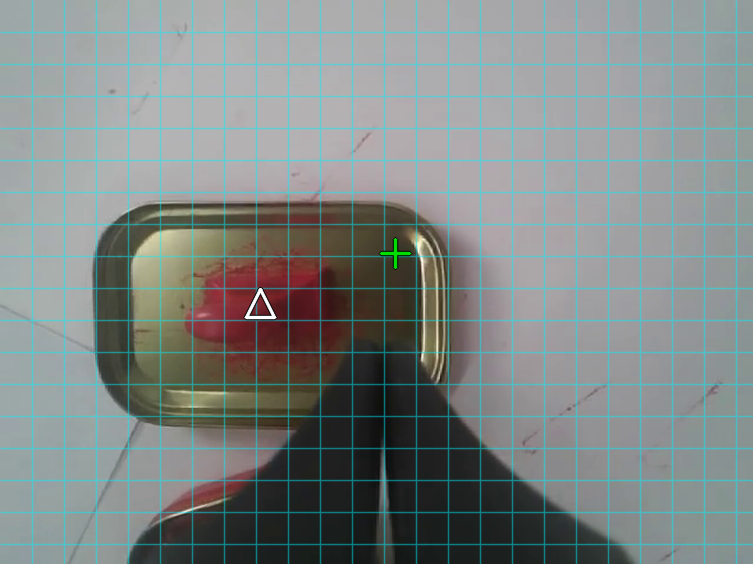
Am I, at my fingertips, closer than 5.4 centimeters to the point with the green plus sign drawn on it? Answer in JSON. {"result": false}
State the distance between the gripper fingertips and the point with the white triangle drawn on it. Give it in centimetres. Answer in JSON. {"result_cm": 11.1}
